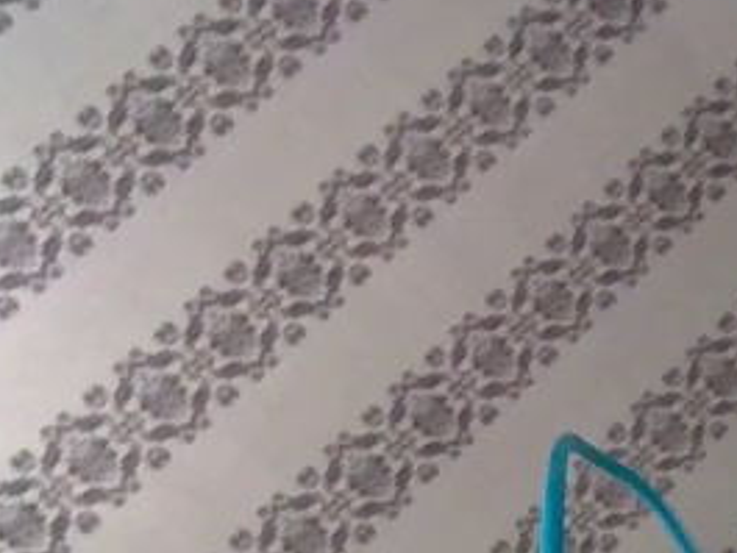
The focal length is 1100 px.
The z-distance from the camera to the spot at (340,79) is 76.3 cm.
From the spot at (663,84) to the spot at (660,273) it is 14.1 cm.
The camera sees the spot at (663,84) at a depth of 79.3 cm.
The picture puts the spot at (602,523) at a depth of 78.6 cm.
